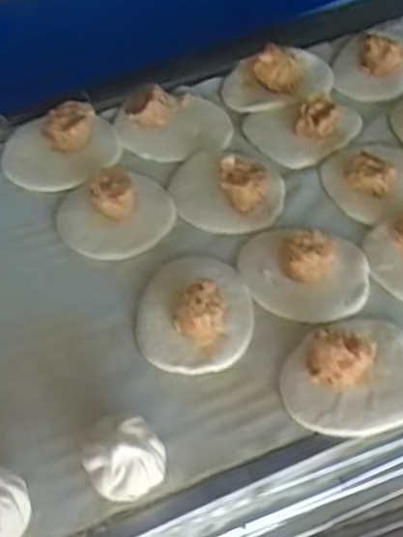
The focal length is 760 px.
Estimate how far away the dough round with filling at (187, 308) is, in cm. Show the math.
Endpoints: (135, 316), (254, 315)
Actual size ≈ 9.1 cm
Size in the image = sqrt((254 - 135)^2 + (316 - 315)^2) = 119 px
Depth = focal length * actual size / size in the image = 760 * 9.1 / 119 = 58.1 cm
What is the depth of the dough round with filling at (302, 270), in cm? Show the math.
Endpoints: (238, 270), (369, 270)
Actual size ≈ 10.4 cm
Size in the image = 369 - 238 = 131 px
Depth = focal length * actual size / size in the image = 760 * 10.4 / 131 = 60.3 cm
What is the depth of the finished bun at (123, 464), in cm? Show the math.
Endpoints: (123, 416), (123, 502)
Actual size ≈ 5.7 cm
Size in the image = 502 - 416 = 86 px
Depth = focal length * actual size / size in the image = 760 * 5.7 / 86 = 50.4 cm
